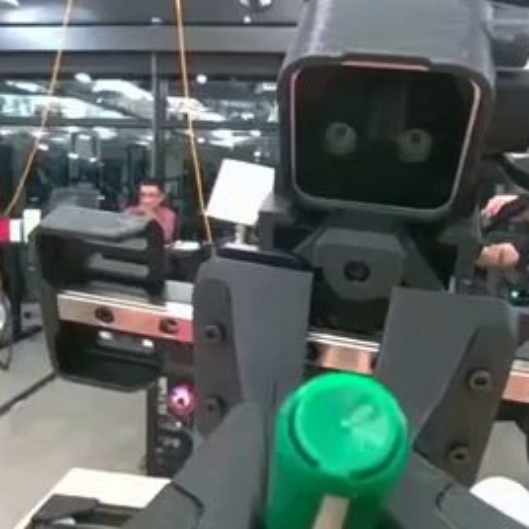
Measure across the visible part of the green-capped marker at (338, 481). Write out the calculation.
Real span ≈ 1.2 cm
Edges: (272, 473), (392, 488)
Span in pixels = √((392 − 272)² + (488 − 473)²) = 121 px
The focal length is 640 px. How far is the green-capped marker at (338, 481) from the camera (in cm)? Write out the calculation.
Depth = focal length × real span / span in pixels = 640 × 1.2 / 121 = 6.3 cm
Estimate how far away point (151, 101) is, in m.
4.620
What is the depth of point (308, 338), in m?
0.171
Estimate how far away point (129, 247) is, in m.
0.184
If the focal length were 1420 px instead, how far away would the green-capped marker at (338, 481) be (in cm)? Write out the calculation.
Depth = focal length × real span / span in pixels = 1420 × 1.2 / 121 = 14.1 cm
